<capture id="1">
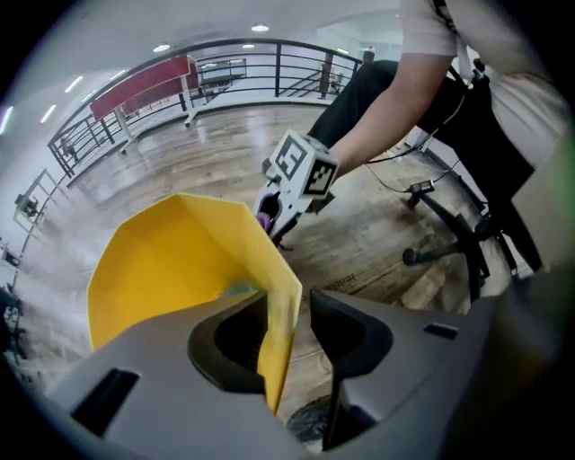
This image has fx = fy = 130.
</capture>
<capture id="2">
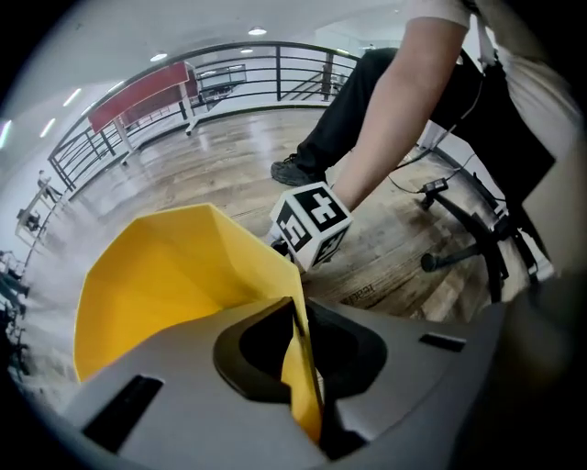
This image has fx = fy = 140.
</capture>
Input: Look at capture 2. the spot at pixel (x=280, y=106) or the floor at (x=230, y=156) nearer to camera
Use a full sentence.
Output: The spot at pixel (x=280, y=106) and the floor at (x=230, y=156) differ in depth, and the closer of them is the floor at (x=230, y=156).
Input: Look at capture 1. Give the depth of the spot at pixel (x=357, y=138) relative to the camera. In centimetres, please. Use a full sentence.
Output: Seen from the camera, the spot at pixel (x=357, y=138) lies at a depth of 21.2 cm.
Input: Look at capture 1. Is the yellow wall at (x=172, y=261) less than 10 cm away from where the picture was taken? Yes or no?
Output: No.
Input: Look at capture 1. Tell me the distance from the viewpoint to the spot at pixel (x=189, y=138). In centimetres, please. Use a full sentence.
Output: The camera sees the spot at pixel (x=189, y=138) at a depth of 88.0 cm.
